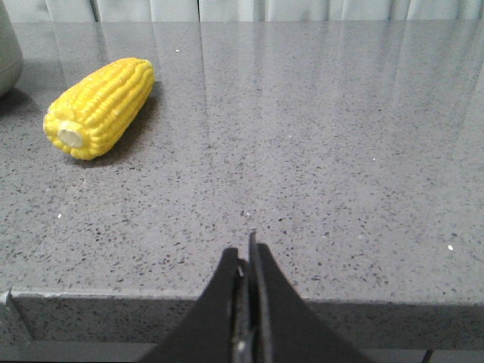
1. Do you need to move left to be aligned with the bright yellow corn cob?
Yep
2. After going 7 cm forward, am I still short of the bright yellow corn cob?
Yep
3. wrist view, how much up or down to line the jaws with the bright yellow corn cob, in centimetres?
1.6 cm up
